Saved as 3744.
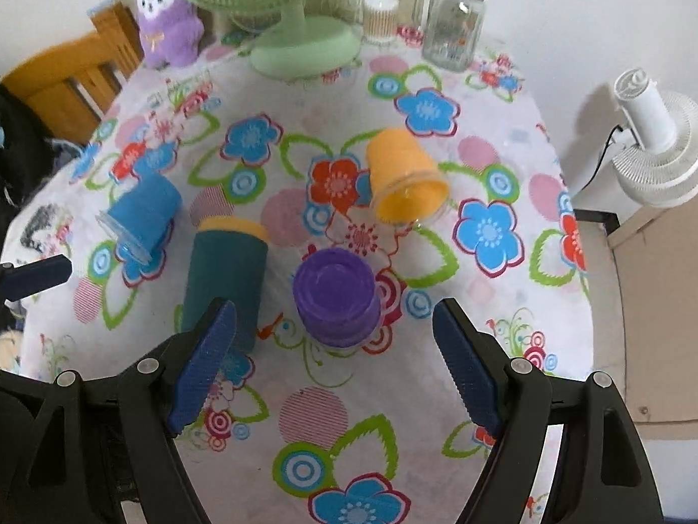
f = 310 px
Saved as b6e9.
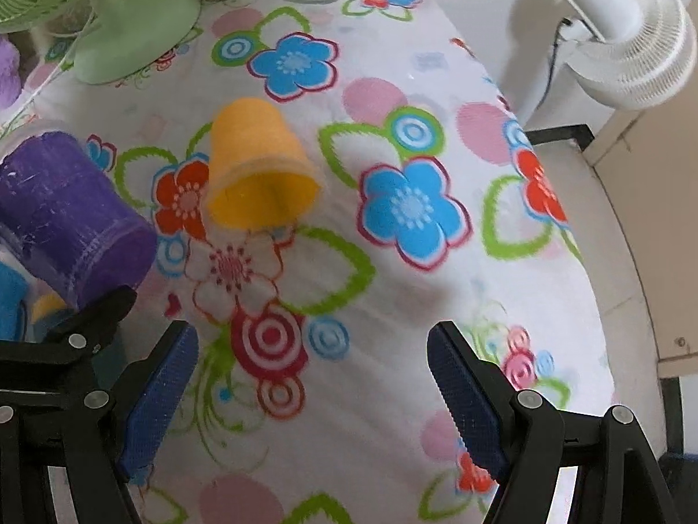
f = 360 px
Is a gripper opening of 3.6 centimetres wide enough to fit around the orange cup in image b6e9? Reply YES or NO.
NO.
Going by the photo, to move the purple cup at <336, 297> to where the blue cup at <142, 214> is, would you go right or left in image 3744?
left
